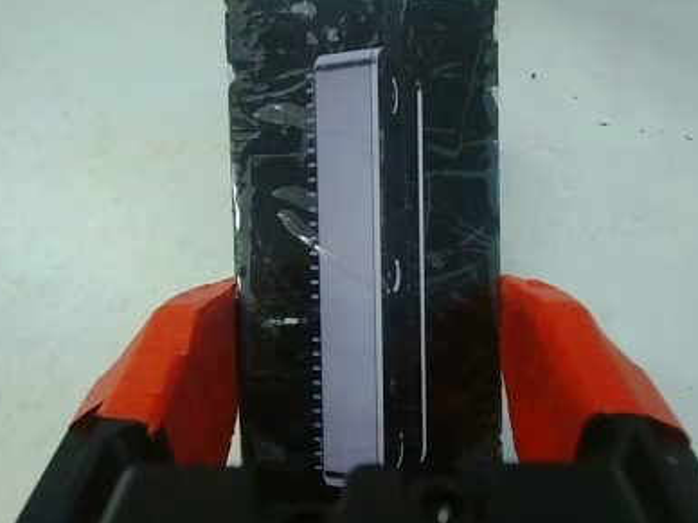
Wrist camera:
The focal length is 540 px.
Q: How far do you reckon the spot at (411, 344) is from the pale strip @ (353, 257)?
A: 0.021 m
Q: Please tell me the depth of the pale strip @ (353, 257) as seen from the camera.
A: 0.111 m
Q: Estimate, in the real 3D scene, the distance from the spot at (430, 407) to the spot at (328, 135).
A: 0.059 m
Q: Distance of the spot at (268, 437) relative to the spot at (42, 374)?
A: 0.063 m
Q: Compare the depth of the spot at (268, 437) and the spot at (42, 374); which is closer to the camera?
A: the spot at (268, 437)
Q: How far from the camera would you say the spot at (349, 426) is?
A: 0.107 m
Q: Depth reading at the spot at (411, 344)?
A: 0.109 m
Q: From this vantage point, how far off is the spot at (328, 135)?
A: 0.115 m
